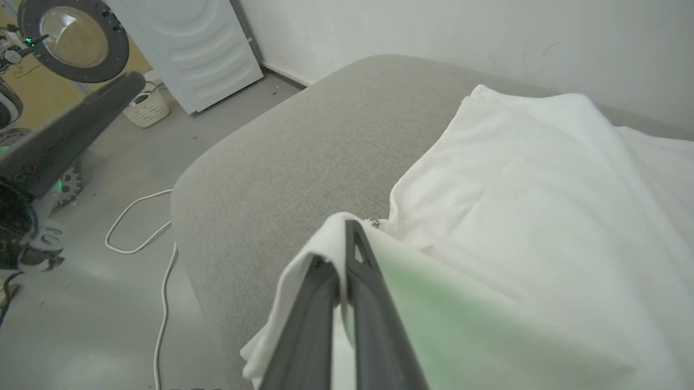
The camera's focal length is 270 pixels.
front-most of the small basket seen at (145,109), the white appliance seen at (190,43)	The white appliance.
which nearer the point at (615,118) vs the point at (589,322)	The point at (589,322).
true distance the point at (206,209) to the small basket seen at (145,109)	183.4 centimetres.
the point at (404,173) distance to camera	26.1 centimetres.
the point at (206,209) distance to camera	33.3 centimetres.
